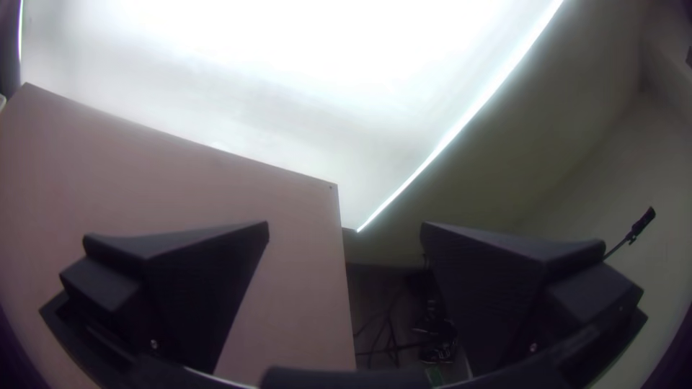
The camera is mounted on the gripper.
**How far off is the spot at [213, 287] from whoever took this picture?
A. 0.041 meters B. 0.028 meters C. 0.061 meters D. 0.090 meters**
C.

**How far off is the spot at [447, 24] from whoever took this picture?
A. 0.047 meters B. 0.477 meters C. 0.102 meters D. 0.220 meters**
B.

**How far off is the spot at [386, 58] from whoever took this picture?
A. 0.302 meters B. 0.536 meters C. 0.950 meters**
B.

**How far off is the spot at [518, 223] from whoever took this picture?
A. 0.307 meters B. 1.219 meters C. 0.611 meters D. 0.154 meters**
B.

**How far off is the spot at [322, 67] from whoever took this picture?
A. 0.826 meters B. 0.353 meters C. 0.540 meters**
C.

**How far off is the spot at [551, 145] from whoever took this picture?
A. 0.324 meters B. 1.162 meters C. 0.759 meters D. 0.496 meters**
C.

